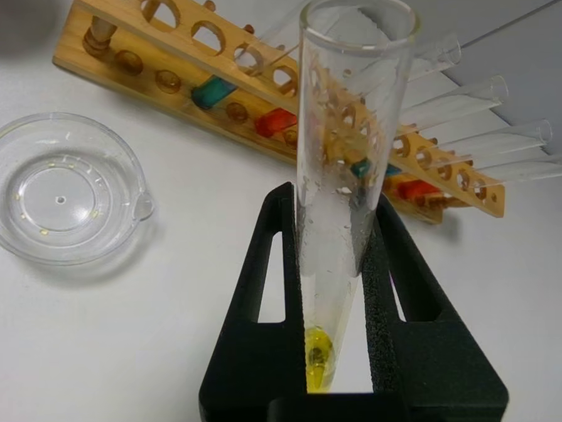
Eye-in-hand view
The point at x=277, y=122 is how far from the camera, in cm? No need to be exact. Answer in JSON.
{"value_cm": 33}
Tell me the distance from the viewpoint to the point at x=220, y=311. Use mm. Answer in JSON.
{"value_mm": 321}
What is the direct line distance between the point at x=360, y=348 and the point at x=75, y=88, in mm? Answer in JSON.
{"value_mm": 330}
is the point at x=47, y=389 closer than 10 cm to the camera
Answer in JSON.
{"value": false}
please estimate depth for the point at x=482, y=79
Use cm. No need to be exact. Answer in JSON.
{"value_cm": 54}
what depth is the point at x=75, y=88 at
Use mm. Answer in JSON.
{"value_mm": 287}
